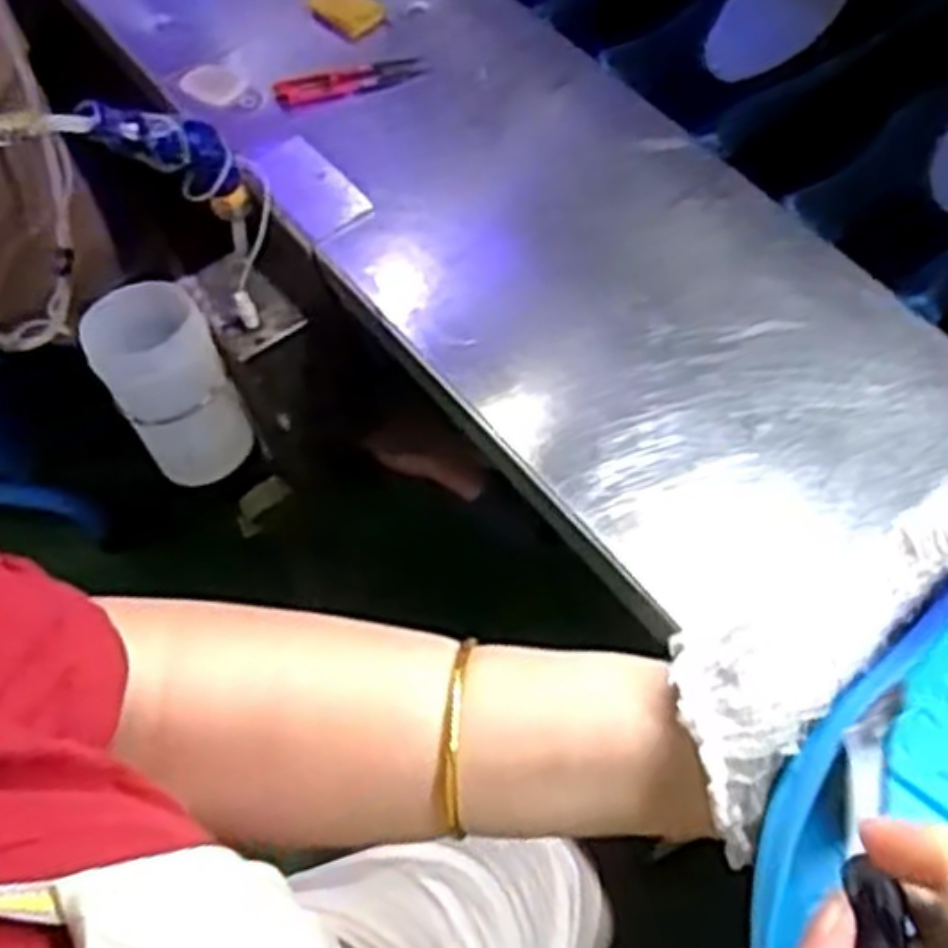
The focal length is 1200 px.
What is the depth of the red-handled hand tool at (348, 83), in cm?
81.5
